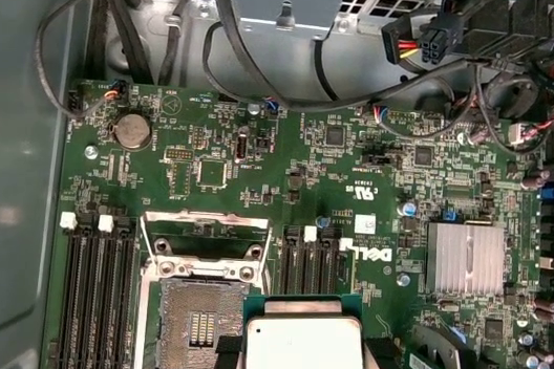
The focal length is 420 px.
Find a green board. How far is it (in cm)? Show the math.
Position in the image: (190, 168)
Edge pixels: (67, 134), (537, 261)
Span in pixels = sqrt((537 - 67)^2 + (261 - 134)^2) = 487 px
True span: about 30.5 cm
Distance from the camera = focal length * true span / span in pixels = 420 * 30.5 / 487 = 26.3 cm
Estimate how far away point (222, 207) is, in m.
0.25
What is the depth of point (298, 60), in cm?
27.5
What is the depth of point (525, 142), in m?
0.27
